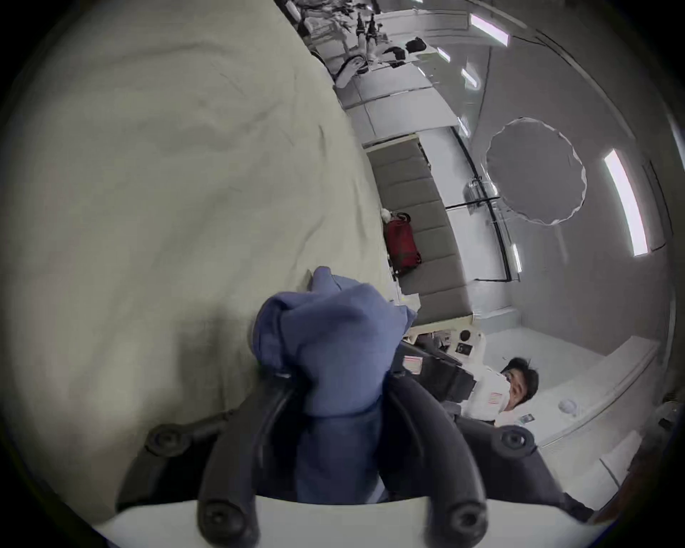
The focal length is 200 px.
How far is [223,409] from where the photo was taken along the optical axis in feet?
0.22

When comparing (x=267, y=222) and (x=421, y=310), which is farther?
(x=421, y=310)

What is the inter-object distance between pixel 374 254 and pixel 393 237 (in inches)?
16.13

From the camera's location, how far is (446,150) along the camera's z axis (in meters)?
5.76

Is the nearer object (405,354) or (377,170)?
(405,354)

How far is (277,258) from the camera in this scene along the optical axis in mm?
135

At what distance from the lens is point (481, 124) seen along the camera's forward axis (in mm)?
5168

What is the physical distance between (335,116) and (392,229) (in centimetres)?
56.0

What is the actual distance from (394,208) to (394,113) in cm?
234.6

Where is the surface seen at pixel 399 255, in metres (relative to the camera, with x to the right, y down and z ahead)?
(0.250, -0.087, 0.877)

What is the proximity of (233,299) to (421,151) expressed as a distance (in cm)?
137.8

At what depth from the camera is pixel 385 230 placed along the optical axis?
2.965 ft

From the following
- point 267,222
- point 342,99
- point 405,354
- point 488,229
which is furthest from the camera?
point 488,229

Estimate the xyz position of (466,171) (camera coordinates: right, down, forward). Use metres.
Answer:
(4.268, -3.547, 5.550)

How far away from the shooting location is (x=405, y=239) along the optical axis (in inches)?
36.38

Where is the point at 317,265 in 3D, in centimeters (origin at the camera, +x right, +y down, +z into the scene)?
(-2.4, -0.8, 19.3)

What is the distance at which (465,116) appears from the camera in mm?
5527

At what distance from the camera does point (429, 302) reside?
0.95m

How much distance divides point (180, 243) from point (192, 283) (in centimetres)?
1.8

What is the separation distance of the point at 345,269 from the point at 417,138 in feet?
4.27

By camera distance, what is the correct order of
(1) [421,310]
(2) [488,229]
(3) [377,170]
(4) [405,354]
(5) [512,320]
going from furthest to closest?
(2) [488,229], (5) [512,320], (3) [377,170], (1) [421,310], (4) [405,354]

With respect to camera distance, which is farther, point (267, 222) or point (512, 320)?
point (512, 320)

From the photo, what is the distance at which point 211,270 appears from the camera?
0.08 metres
